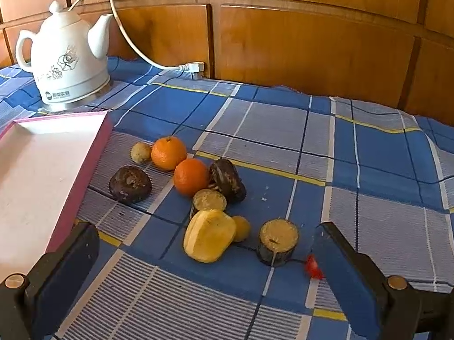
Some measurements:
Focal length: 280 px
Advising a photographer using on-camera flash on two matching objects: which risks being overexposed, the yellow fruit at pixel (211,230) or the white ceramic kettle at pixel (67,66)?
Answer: The yellow fruit
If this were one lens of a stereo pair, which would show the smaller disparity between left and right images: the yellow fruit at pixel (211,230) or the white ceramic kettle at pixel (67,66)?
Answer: The white ceramic kettle
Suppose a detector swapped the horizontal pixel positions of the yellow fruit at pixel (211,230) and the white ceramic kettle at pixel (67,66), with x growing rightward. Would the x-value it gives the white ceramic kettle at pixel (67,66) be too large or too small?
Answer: Too large
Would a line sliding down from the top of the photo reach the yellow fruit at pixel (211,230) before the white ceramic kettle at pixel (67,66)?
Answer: No
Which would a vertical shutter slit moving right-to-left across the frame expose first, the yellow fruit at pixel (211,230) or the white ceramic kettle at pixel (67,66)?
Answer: The yellow fruit
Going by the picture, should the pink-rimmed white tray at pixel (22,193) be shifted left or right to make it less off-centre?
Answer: Right
